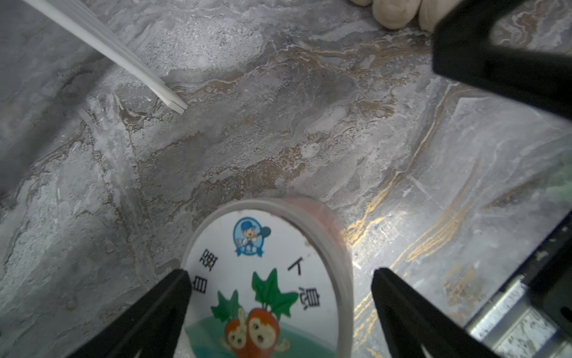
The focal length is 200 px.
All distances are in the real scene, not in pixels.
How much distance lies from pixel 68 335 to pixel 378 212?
0.31 meters

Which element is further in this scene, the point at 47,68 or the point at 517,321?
the point at 47,68

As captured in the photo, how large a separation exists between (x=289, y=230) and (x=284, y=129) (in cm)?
11.8

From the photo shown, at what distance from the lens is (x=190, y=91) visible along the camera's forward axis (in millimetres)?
198

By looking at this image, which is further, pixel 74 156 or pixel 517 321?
pixel 74 156

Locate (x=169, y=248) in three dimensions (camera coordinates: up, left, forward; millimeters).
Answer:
(-71, 105, 187)

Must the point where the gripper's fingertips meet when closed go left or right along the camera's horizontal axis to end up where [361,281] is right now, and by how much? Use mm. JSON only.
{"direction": "right", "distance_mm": 66}

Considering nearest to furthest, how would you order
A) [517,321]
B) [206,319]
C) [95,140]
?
[206,319] → [517,321] → [95,140]

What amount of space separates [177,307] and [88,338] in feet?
0.64

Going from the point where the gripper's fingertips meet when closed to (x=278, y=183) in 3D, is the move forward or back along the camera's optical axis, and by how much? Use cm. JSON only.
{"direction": "forward", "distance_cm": 8.6}

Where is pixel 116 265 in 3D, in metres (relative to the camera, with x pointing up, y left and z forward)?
(-0.088, 0.158, 0.192)

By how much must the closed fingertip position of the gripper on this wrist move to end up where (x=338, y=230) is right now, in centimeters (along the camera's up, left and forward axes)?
(0.1, -4.9, 7.6)

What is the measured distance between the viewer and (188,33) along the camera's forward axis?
0.664ft

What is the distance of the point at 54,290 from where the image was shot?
0.20m

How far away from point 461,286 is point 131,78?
34.8 centimetres

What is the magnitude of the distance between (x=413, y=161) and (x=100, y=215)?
29.7 centimetres

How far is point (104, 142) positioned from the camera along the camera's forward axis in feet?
0.67

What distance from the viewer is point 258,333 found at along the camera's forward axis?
8.0 centimetres

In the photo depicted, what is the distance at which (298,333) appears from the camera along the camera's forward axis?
7.7 cm

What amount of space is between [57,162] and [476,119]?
0.40 meters

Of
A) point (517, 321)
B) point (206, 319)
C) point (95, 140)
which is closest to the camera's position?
point (206, 319)

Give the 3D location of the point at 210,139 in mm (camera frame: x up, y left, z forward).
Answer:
(25, 69, 192)

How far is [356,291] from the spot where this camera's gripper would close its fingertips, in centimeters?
10.4

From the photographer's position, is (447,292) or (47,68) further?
(47,68)

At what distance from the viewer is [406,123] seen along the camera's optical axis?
0.567ft

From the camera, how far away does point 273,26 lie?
19.4 centimetres

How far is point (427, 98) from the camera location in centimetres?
17.2
